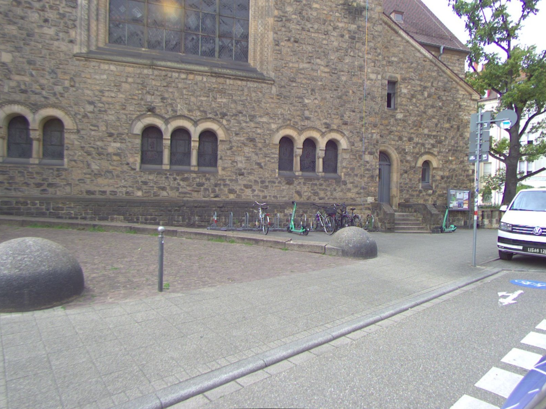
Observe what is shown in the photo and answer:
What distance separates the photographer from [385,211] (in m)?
14.0

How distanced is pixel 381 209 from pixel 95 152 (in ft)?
36.9

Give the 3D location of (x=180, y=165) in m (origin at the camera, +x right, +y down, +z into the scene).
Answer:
(-3.54, -1.44, 12.96)

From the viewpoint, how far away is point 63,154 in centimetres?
1164

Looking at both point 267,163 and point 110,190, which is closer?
point 110,190

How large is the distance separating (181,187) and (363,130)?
321 inches

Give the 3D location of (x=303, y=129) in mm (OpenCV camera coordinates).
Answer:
(1264, -2982, 14006)

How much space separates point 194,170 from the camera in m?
12.8

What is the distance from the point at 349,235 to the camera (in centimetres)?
865

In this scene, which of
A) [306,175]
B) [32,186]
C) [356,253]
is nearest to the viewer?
[356,253]

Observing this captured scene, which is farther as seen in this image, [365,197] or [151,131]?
[365,197]

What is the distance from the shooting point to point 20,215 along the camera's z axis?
10.2 metres

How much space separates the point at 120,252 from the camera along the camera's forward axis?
7.02m

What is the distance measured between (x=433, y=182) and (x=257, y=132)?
975 cm

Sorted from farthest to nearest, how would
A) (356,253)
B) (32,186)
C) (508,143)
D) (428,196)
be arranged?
(508,143), (428,196), (32,186), (356,253)

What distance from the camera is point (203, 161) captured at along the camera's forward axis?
13.3 metres

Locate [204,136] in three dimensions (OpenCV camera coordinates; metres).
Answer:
(-2.70, -2.58, 13.30)

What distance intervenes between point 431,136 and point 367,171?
15.7ft

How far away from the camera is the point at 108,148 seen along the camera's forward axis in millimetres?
11956

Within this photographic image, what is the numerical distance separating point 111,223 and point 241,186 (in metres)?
5.02

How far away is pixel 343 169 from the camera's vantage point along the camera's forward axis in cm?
1461

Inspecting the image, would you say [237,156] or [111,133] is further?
[237,156]

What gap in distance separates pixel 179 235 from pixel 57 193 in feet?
17.0
